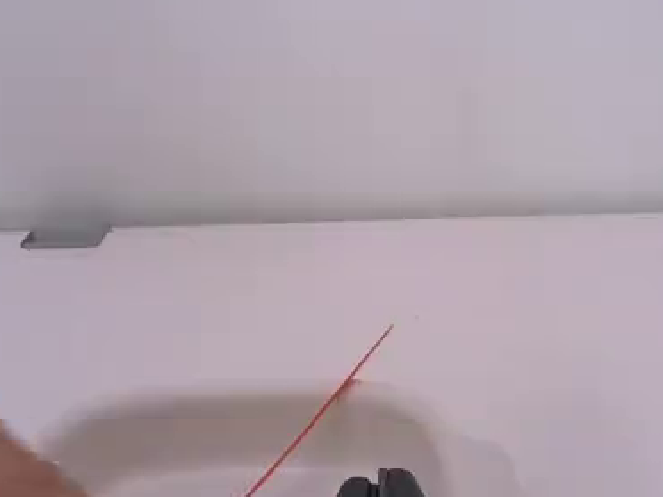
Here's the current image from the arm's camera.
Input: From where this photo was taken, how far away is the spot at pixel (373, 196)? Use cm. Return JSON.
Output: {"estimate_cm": 59.9}
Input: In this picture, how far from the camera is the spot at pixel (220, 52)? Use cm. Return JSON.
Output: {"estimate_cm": 54.6}
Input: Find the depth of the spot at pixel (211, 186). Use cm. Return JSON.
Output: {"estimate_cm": 59.9}
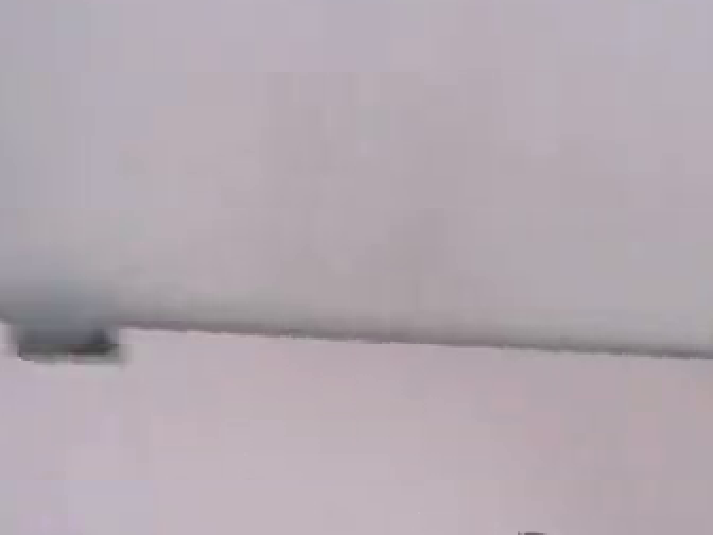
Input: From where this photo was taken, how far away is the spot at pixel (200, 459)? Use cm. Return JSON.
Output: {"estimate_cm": 53.8}
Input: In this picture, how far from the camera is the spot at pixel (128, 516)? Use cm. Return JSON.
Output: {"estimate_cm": 48.8}
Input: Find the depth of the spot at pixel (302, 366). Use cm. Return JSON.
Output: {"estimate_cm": 64.0}
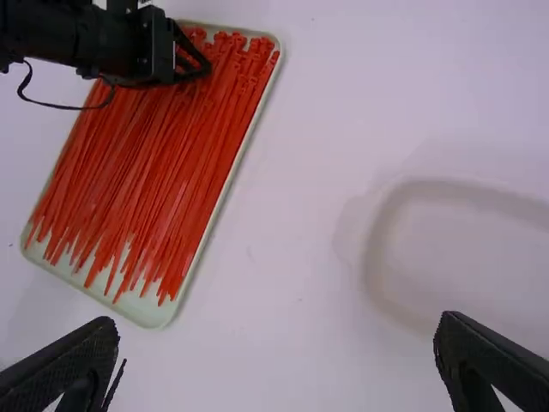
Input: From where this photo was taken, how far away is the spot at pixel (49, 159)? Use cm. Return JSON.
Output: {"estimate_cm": 48.1}
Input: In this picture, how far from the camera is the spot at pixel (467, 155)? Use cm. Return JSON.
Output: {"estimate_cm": 32.2}
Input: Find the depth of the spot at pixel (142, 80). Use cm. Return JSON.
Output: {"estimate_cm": 33.3}
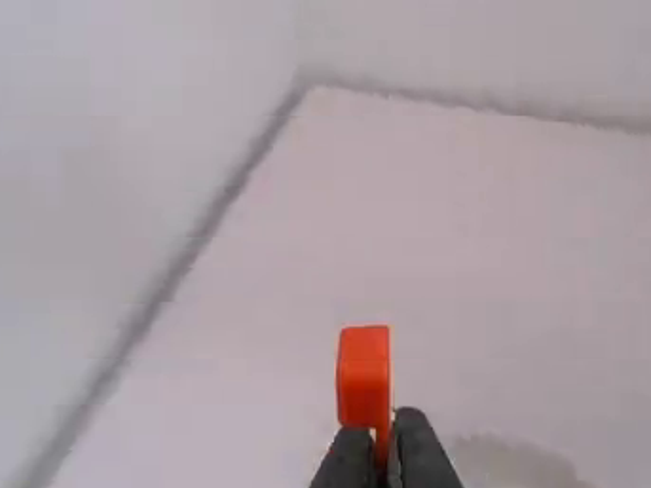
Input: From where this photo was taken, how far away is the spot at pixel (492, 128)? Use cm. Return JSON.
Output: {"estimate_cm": 92.2}
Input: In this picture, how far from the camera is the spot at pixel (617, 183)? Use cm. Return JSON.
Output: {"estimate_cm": 83.2}
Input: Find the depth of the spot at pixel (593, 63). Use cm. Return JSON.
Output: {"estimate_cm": 87.9}
